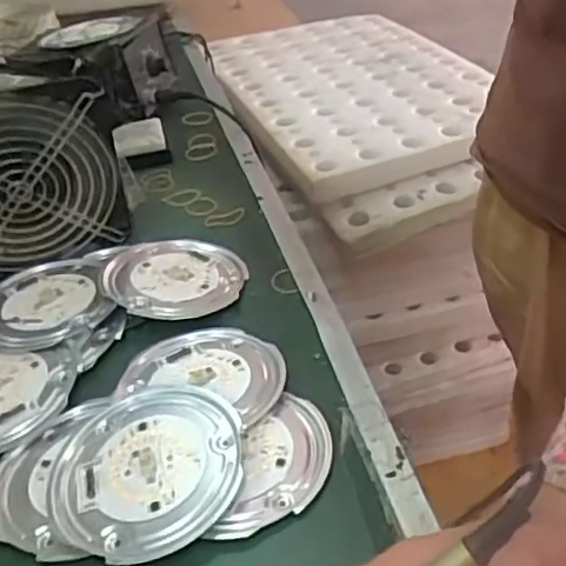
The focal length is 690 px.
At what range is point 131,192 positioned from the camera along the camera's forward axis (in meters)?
0.590

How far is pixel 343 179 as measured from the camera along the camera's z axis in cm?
84.4

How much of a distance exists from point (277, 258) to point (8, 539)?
27.4cm

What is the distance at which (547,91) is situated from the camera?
513mm

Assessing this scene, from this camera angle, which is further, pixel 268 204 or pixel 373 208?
pixel 373 208

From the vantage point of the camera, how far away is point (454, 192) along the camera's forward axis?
34.07 inches

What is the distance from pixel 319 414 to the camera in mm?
432

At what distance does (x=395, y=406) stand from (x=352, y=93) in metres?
0.497

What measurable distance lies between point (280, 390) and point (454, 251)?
57.4cm

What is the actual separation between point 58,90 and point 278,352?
0.251 m

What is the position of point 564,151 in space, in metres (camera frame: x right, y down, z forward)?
(0.214, -0.100, 0.504)

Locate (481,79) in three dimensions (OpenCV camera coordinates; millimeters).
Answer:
(298, -306, 1001)

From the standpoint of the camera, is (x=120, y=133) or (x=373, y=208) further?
(x=373, y=208)

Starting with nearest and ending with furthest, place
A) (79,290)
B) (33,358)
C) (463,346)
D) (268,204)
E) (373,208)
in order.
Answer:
(33,358), (79,290), (268,204), (373,208), (463,346)

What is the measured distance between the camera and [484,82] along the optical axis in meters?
0.986

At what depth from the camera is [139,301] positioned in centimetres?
51.4

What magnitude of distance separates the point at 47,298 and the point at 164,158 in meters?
0.226

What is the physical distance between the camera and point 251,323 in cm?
50.2

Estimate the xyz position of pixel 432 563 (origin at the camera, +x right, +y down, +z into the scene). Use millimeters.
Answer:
(54, 100, 251)

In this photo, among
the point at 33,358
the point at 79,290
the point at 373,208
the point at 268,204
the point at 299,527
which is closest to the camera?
the point at 299,527

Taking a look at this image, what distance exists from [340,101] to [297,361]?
620 millimetres

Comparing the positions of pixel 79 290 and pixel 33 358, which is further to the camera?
pixel 79 290

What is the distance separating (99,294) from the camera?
0.528 meters
